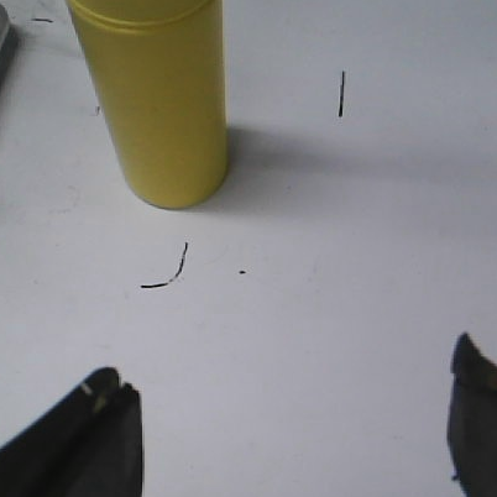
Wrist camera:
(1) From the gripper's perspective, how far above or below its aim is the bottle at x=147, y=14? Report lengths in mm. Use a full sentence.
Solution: In the gripper's frame, the bottle at x=147, y=14 sits relative to its pointing line, up or down, at 70 millimetres up.
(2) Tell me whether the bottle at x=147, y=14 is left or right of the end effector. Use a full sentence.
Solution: In this image, the bottle at x=147, y=14 sits on the gripper's left.
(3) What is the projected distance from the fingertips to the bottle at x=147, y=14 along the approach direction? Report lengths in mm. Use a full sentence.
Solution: In the gripper's forward direction, the gap from the tips to the bottle at x=147, y=14 measures 145 millimetres.
